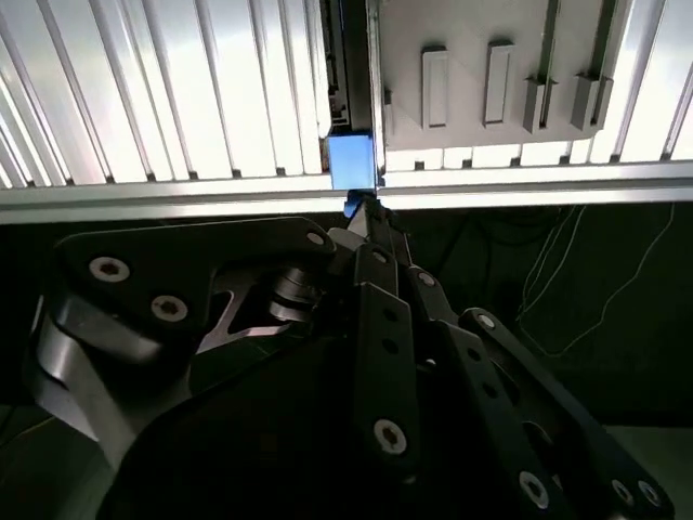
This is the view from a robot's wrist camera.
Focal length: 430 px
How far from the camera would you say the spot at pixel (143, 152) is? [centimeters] about 37.4 cm
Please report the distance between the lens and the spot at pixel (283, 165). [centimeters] about 37.2 cm
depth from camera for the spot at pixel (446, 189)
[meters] about 0.376 m
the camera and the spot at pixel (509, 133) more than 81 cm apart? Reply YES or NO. NO
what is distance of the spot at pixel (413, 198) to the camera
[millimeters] about 380 mm
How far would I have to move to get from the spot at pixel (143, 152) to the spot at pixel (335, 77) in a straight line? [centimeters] about 25.6 cm
